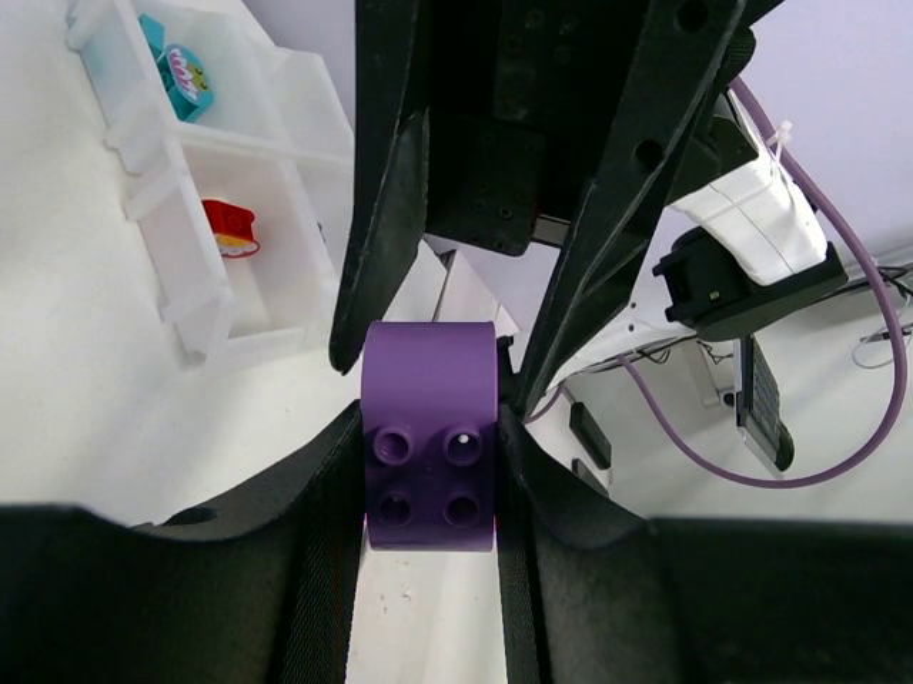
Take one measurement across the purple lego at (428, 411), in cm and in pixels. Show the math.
Real span ~ 5.3 cm
Edge pixels: (427, 547), (430, 323)
Apparent span = sqrt((430 - 427)**2 + (547 - 323)**2) = 224 px
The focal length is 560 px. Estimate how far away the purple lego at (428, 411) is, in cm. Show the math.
Distance from the camera = focal length * real span / apparent span = 560 * 5.3 / 224 = 13.2 cm
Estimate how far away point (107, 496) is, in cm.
37.2
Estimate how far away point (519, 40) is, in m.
0.15
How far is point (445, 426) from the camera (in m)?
0.12
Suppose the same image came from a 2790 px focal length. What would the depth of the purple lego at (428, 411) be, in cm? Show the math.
Distance from the camera = focal length * real span / apparent span = 2790 * 5.3 / 224 = 66.0 cm
